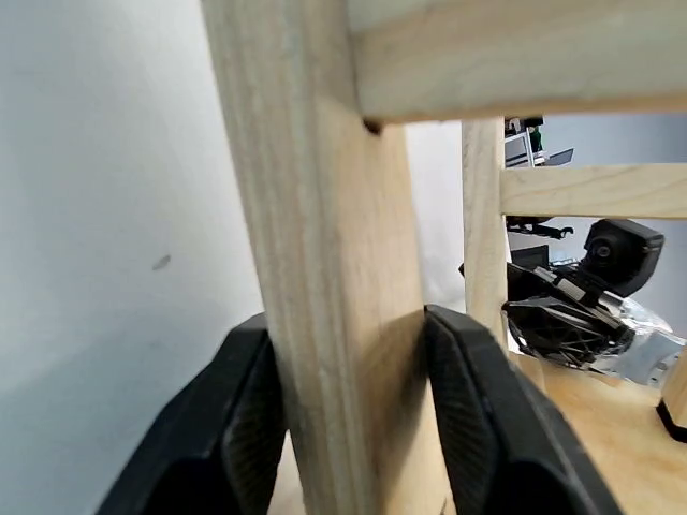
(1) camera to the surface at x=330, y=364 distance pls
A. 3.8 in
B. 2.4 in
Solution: B.
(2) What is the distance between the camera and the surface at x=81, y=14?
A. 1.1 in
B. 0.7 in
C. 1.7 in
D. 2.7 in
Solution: D.
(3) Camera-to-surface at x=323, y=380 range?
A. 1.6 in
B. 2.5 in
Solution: B.
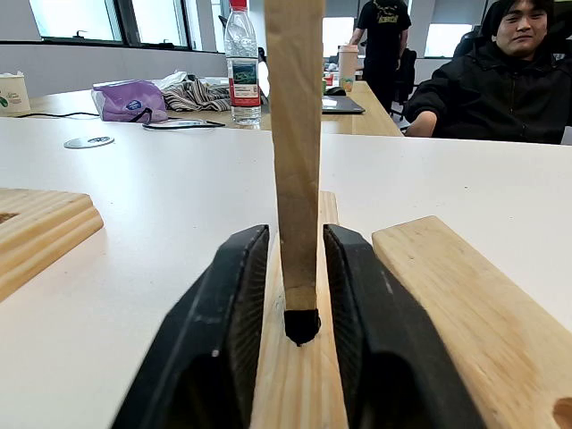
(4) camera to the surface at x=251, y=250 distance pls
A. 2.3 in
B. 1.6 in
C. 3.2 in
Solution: C.
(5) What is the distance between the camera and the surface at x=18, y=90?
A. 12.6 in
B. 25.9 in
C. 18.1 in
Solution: B.
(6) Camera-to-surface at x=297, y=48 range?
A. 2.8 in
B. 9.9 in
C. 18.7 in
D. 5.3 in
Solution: A.
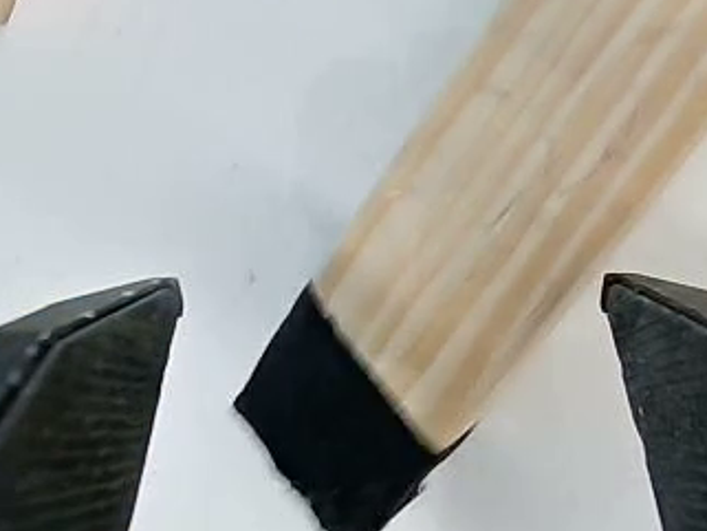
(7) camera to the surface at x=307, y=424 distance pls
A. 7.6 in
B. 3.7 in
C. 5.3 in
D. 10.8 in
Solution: C.
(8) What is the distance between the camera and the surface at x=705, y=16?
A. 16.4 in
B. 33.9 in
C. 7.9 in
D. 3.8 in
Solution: D.
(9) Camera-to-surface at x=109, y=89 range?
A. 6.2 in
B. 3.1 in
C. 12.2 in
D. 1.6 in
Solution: A.
